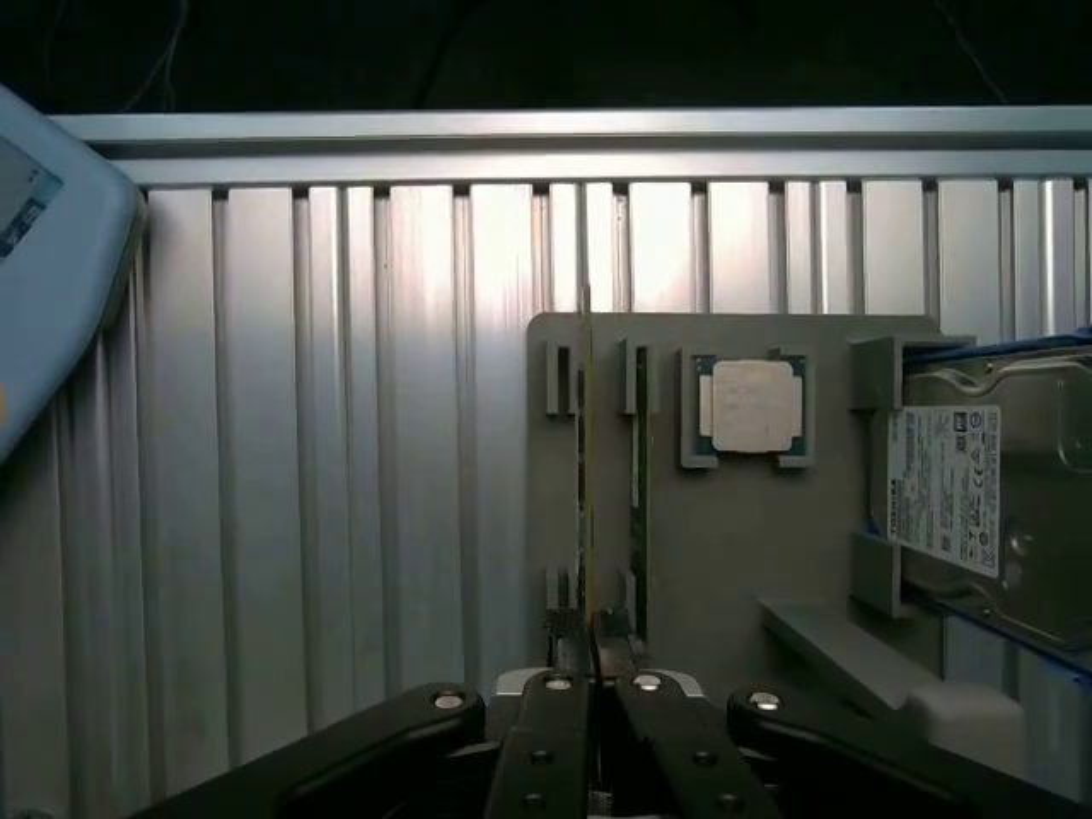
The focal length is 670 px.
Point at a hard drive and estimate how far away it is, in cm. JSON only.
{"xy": [980, 493], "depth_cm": 24.6}
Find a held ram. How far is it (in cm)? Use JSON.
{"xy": [589, 444], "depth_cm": 32.4}
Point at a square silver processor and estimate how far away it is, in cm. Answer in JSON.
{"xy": [753, 410], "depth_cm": 31.7}
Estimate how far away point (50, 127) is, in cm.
29.9
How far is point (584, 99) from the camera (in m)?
1.14
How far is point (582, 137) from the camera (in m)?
0.34
